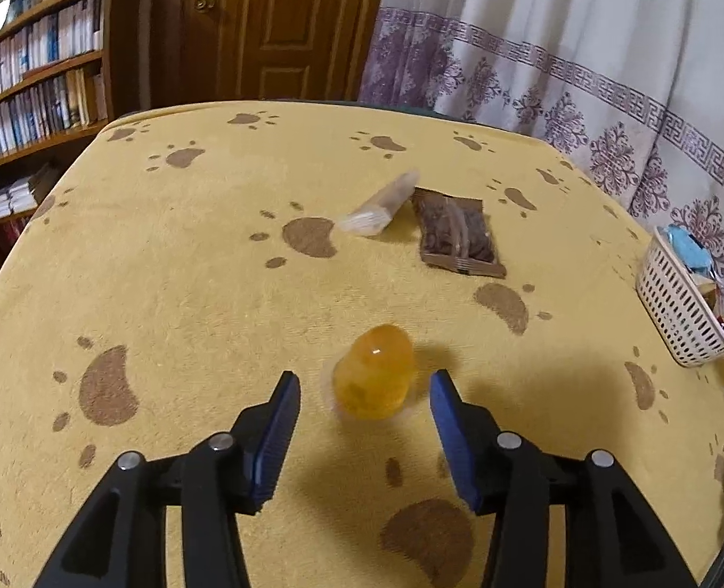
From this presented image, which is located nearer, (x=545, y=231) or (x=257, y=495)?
(x=257, y=495)

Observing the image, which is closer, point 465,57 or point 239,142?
point 239,142

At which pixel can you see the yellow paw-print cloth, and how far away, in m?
(182, 289), 0.172 m

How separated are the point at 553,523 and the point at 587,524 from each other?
0.109 metres

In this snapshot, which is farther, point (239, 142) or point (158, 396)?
point (239, 142)

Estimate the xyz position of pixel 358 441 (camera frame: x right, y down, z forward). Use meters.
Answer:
(-0.002, 0.067, 0.137)

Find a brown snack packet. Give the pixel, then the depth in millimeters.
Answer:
(456, 233), 228 millimeters

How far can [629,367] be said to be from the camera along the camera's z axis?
0.196 m

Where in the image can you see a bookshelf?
(33, 76)

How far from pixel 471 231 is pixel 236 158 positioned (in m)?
0.222

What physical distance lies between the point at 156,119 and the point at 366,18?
97.0cm

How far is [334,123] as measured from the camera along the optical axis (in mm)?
370

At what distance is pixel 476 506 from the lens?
64 millimetres

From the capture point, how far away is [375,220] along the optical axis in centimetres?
21.7

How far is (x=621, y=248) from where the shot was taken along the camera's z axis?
325 millimetres

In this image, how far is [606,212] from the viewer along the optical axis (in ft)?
1.288

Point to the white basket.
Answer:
(672, 310)

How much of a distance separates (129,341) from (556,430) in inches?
9.63

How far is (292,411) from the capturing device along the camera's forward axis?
10.6 centimetres

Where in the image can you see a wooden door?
(273, 17)

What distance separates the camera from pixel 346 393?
0.452 ft

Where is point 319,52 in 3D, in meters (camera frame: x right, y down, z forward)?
(-0.154, -0.872, 0.946)

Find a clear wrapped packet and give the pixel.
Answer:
[379,206]
